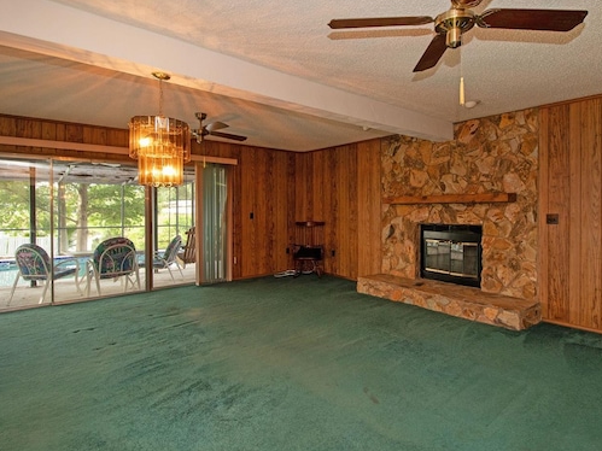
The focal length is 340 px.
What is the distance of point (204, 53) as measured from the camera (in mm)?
2664

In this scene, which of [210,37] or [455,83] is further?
[455,83]

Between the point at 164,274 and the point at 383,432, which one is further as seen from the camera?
the point at 164,274

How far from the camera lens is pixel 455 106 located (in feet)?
12.9

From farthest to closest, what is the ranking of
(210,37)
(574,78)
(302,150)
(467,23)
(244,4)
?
(302,150) → (574,78) → (210,37) → (244,4) → (467,23)

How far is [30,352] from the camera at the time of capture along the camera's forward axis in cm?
349

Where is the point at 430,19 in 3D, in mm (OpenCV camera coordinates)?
(638, -1011, 1615)

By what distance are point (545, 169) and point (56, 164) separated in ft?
21.4

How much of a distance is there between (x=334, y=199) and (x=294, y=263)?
63.5 inches

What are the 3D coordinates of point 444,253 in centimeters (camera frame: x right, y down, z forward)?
(216, 42, 498)

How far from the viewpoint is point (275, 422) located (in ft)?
7.31

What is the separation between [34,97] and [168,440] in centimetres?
389

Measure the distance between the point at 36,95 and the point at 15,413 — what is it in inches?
125

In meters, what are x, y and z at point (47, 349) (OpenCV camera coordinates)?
(-2.43, 1.19, 3.57)

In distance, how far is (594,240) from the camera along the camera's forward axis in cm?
353

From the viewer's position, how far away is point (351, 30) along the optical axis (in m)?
2.31

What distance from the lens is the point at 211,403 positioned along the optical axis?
248cm

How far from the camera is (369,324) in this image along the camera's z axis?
395 centimetres

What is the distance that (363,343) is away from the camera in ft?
11.3

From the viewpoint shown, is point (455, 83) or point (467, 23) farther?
point (455, 83)

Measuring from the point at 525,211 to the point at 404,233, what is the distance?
179 centimetres

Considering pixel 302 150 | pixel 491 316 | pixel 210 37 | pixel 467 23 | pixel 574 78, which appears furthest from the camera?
pixel 302 150

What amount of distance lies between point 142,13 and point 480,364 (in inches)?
143
